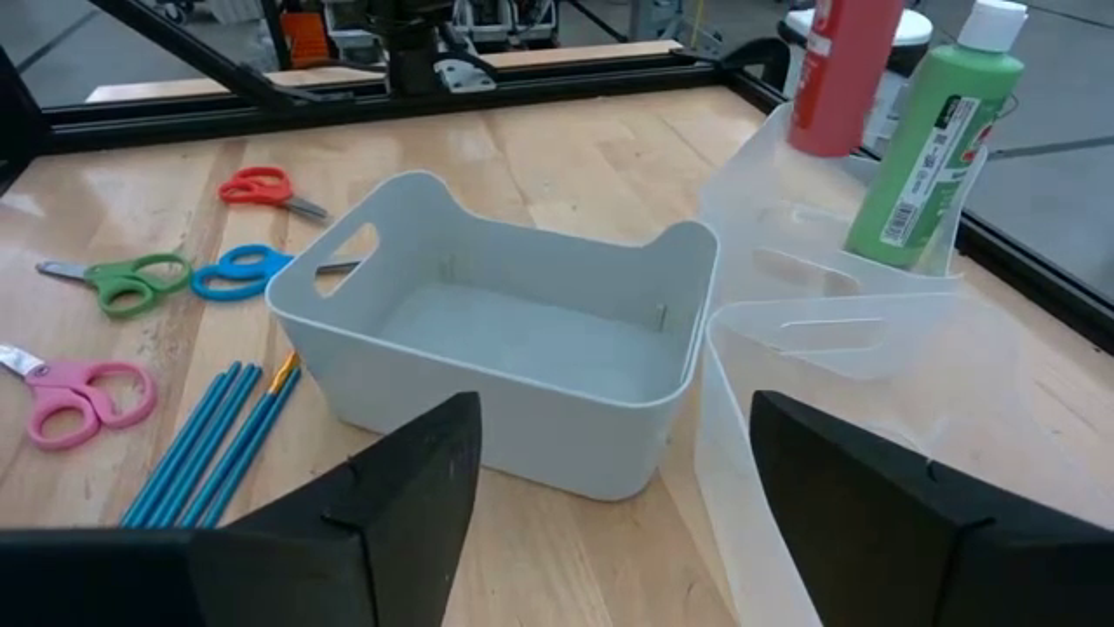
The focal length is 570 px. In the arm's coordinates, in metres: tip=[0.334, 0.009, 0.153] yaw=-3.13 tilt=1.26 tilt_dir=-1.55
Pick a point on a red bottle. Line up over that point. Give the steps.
Red bottle: at (846, 70)
Going straight down, the gripper lands: below the image
Offset right in the image ≈ 0.163 m
Offset up in the image ≈ 0.291 m
Image right, in the arm's axes = (cos(yaw), sin(yaw)) = (cos(-3.13), sin(-3.13)) = (-1.000, -0.012)
Image up, in the arm's axes = (-sin(yaw), cos(yaw)) = (0.012, -1.000)
Move = offset right * image right + offset up * image up = 0.163 * (-1.000, -0.012) + 0.291 * (0.012, -1.000) = (-0.160, -0.293) m
New position = tip + move = (0.334, 0.009) + (-0.160, -0.293) = (0.174, -0.284) m
Length of the move = sqrt((-0.160)^2 + (-0.293)^2) = 0.334 m
Lined up already (within 0.02 m)? 0.334 >= 0.02, so no
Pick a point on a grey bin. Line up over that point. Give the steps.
Grey bin: at (505, 331)
Going straight down, the gripper lands: below the image
Offset right in the image ≈ -0.050 m
Offset up in the image ≈ 0.194 m
Image right, in the arm's axes = (cos(yaw), sin(yaw)) = (cos(-3.13), sin(-3.13)) = (-1.000, -0.012)
Image up, in the arm's axes = (-sin(yaw), cos(yaw)) = (0.012, -1.000)
Move = offset right * image right + offset up * image up = -0.050 * (-1.000, -0.012) + 0.194 * (0.012, -1.000) = (0.052, -0.193) m
New position = tip + move = (0.334, 0.009) + (0.052, -0.193) = (0.386, -0.184) m
Length of the move = sqrt(0.052^2 + (-0.193)^2) = 0.200 m
Lined up already (within 0.02 m)? 0.200 >= 0.02, so no
